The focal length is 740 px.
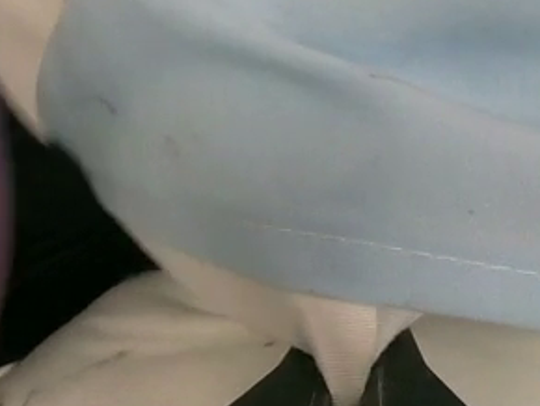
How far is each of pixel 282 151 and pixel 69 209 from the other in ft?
0.228

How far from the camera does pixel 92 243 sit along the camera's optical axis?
220 mm

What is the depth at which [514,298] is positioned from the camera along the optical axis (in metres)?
0.170

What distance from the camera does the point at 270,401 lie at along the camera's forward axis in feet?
0.305

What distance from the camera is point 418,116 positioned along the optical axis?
0.178 meters

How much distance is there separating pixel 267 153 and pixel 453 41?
0.187 feet

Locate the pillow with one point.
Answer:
[164, 351]

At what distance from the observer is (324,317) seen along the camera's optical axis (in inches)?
5.18

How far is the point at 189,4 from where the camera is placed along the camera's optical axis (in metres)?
0.191

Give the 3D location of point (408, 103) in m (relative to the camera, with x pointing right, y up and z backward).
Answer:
(0.034, 0.025, -0.179)

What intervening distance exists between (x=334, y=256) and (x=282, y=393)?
7.8 cm

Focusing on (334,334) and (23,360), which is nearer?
(334,334)

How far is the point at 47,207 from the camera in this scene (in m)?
0.213

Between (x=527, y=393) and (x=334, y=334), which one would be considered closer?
(x=334, y=334)

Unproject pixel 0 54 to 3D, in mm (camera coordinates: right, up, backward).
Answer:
(-115, 64, -341)

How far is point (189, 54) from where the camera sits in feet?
0.624

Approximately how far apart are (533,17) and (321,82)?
0.059 meters
